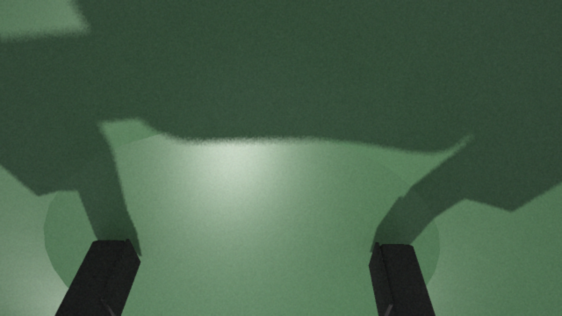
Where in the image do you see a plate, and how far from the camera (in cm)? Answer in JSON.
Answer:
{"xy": [283, 152], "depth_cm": 8.3}

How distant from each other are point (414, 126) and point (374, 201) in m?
0.03

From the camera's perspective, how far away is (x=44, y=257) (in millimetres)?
110

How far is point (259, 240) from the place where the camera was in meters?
0.10

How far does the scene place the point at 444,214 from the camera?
0.317 feet

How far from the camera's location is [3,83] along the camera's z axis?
62 mm

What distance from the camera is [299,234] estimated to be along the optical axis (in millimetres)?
104

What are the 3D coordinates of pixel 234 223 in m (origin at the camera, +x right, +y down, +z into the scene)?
(-0.014, 0.019, 0.100)

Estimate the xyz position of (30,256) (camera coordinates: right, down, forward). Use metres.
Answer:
(-0.079, 0.031, 0.108)

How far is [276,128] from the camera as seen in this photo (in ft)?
0.26

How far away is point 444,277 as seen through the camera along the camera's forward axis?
0.12 metres

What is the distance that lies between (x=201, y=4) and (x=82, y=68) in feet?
0.09

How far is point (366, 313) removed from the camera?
0.14m
